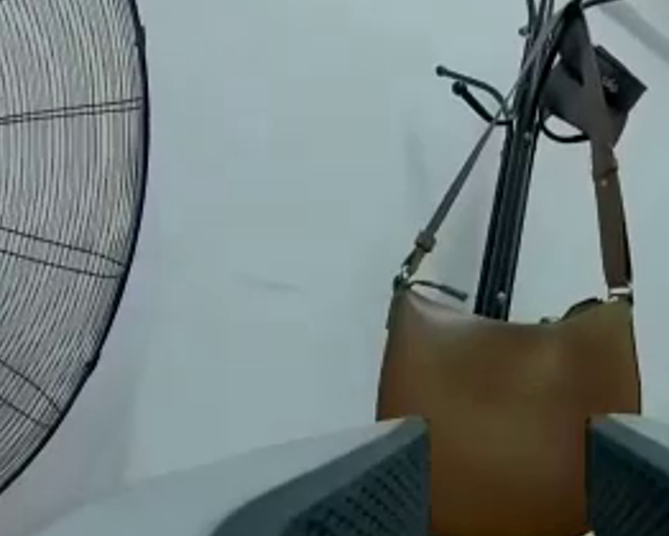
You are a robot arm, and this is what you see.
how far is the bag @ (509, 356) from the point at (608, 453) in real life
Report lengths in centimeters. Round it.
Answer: Roughly 28 centimeters
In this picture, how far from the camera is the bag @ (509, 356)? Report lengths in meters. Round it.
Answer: Roughly 0.33 meters
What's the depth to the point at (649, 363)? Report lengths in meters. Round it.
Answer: Roughly 0.88 meters
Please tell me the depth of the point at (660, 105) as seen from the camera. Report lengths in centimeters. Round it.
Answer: Roughly 91 centimeters
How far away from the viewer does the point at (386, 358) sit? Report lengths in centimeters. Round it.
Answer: Roughly 37 centimeters
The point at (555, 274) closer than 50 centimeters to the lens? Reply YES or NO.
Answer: NO
